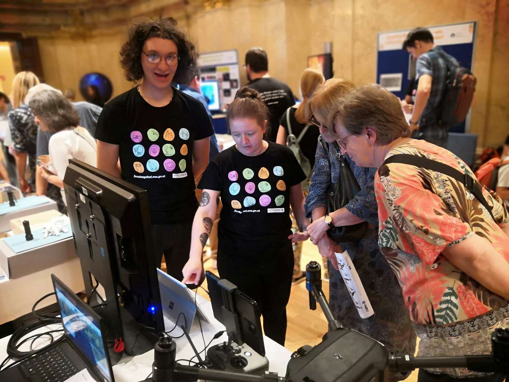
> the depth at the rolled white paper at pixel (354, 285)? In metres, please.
Somewhere near 1.871m.
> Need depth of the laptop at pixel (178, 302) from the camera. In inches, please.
Its depth is about 70.1in.
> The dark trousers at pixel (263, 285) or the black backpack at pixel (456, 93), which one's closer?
The dark trousers.
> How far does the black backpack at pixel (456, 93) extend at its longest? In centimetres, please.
It's about 43.3cm long.
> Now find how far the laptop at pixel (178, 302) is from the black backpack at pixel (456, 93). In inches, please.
Around 113.7in, point to point.
